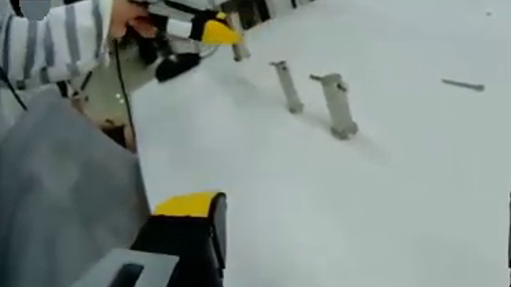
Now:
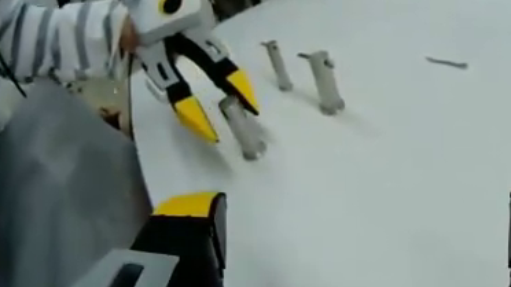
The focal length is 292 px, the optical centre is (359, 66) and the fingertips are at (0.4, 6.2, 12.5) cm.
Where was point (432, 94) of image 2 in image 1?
[447, 117]
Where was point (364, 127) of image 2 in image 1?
[377, 151]
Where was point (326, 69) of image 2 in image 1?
[339, 92]
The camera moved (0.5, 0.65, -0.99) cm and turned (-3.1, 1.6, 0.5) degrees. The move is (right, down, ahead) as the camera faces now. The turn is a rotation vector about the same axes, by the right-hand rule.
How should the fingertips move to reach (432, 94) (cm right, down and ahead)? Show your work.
In image 1: (447, 117)
Lens distortion: small
With the camera's turn undone = (447, 117) rotated by (3.1, -1.6, -0.5) degrees = (438, 100)
Shift in x = 438 - 432 = 6 px, too small to triangulate
Depth by eye: about 29.9 cm
Right of the camera: about 7.7 cm
Down from the camera: about 2.8 cm
From the fingertips = (right, down, depth) - fingertips = (7.7, 2.8, 29.9) - (0.4, 6.2, 12.5) = (7.3, -3.4, 17.4) cm
Would closing now pinch that exact spot? no
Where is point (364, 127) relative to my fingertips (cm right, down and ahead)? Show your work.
In image 1: (377, 151)
Lens distortion: small
With the camera's turn undone = (377, 151) rotated by (3.1, -1.6, -0.5) degrees = (369, 134)
Shift in y = 134 - 127 = 7 px, too small to triangulate
Depth by eye: about 27.5 cm
Right of the camera = (x - centre x) * depth / focal length = (364 - 359) * 27.5 / 292 = 0.5 cm
Down from the camera = (y - centre y) * depth / focal length = (127 - 66) * 27.5 / 292 = 5.7 cm
From the fingertips = (right, down, depth) - fingertips = (0.5, 5.7, 27.5) - (0.4, 6.2, 12.5) = (0.1, -0.5, 15.0) cm
Would closing now pinch that exact spot? no
